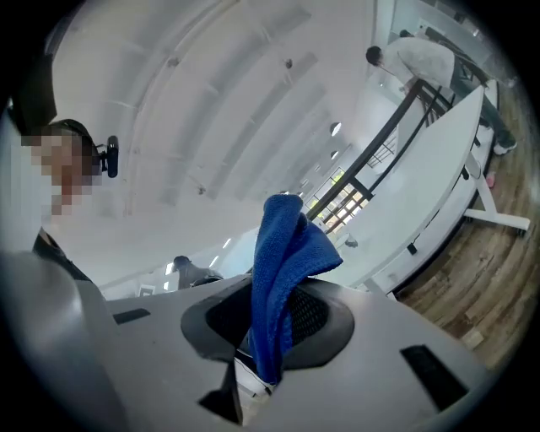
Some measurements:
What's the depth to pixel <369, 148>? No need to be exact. 30 inches
